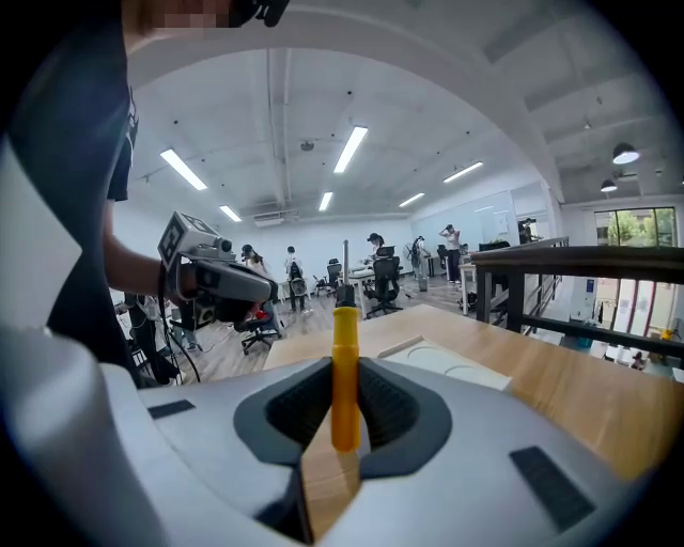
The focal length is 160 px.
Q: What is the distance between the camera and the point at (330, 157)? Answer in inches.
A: 127.0 inches.
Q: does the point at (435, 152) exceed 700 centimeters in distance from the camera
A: No.
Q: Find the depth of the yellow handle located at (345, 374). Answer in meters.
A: 0.104 meters.
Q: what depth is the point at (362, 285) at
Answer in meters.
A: 2.925 meters.
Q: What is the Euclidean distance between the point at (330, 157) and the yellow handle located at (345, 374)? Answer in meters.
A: 4.227 meters.
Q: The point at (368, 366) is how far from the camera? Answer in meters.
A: 0.096 meters.
